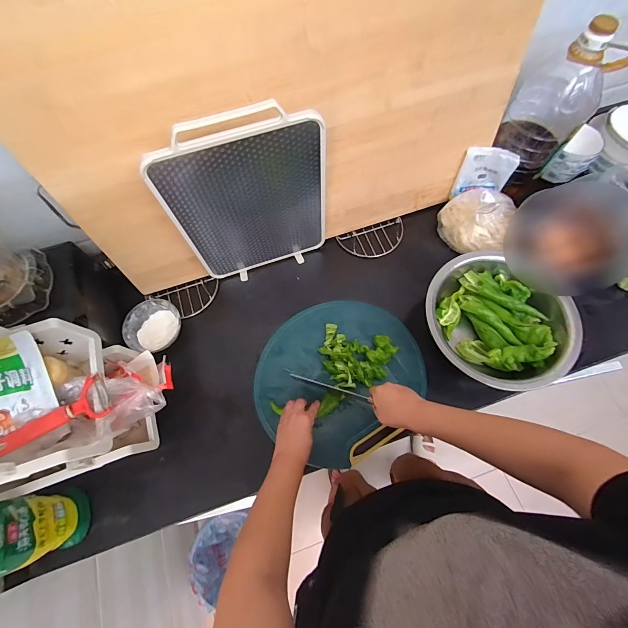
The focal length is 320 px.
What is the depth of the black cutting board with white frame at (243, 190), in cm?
61.3
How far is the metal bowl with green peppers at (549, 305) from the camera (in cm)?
66.9
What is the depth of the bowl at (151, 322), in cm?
70.9
